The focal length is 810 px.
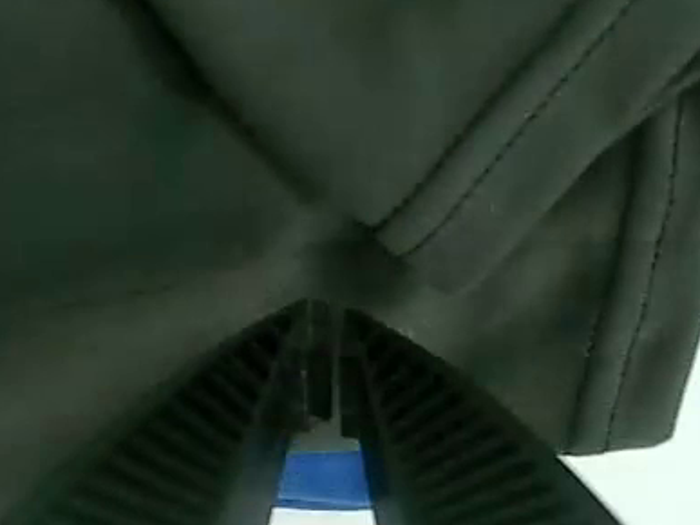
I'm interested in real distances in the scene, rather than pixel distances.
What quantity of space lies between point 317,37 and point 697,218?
0.083m

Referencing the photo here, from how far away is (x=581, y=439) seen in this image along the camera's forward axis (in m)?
0.169

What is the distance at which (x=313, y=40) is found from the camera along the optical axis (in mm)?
138

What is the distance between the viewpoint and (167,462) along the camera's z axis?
9.7cm

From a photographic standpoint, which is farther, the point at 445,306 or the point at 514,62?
the point at 445,306

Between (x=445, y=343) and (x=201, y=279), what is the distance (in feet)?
0.165

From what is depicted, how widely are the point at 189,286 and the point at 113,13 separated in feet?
0.168

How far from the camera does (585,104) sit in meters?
0.135

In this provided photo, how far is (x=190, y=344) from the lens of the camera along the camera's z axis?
15.6 centimetres

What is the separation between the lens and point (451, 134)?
0.137m

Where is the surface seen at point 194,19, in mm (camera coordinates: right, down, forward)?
(-26, -41, 137)

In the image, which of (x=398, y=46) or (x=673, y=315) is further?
(x=673, y=315)

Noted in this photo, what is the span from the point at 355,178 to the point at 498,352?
52 millimetres

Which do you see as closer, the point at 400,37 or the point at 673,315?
the point at 400,37

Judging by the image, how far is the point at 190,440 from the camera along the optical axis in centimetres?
10.2

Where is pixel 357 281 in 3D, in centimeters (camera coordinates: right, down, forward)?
(0.1, 0.4, 15.9)

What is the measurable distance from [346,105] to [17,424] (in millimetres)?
84

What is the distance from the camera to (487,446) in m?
0.101

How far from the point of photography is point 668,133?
153 millimetres

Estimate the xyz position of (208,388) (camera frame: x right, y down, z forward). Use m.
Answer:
(-0.019, 0.017, 0.111)

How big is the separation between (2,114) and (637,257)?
12.2 centimetres
